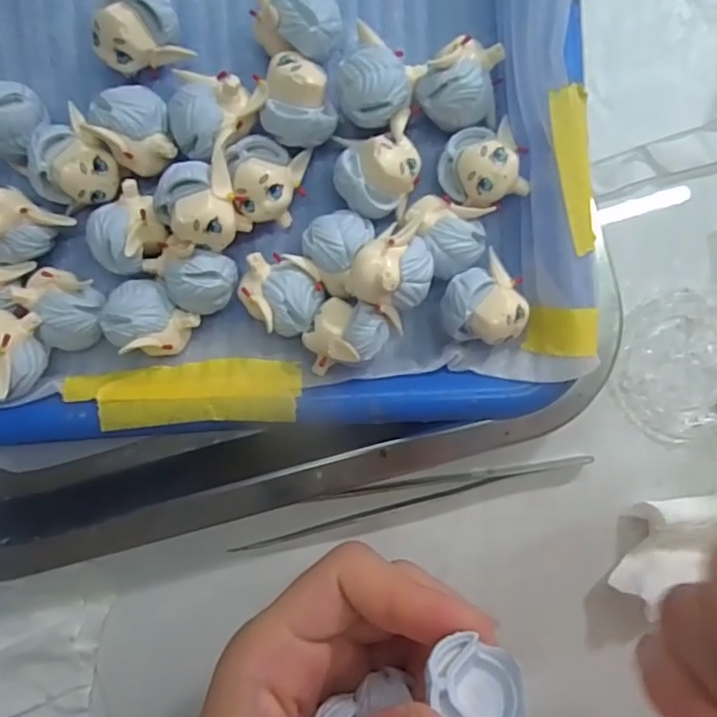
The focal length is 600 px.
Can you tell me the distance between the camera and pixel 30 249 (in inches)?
7.93

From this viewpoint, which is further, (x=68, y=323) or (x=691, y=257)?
(x=691, y=257)

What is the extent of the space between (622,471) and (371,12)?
0.619 ft

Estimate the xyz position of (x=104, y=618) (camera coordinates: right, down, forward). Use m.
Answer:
(-0.093, 0.095, 0.224)

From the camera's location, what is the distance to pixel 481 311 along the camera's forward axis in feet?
0.624

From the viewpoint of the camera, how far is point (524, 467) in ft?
0.732

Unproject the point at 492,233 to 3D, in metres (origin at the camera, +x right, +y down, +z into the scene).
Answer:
(0.048, -0.045, 0.209)

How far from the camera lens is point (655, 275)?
22.4cm

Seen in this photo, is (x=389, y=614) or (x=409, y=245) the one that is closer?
(x=389, y=614)

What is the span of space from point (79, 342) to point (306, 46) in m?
0.122

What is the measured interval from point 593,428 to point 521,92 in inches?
4.83

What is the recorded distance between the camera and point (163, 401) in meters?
0.195

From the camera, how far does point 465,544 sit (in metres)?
0.225

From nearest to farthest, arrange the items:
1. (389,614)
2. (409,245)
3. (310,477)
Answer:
(389,614) < (409,245) < (310,477)

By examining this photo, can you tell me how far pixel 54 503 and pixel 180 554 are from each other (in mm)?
50

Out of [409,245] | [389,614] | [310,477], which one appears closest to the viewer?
[389,614]

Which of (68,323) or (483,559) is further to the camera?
(483,559)

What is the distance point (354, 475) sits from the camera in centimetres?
20.6

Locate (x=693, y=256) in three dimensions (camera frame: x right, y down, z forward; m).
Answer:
(0.129, -0.039, 0.223)

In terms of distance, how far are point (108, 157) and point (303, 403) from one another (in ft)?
0.339

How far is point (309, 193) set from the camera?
21.0 cm

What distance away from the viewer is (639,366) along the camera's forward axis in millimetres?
222

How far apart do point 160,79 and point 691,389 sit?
0.731 ft
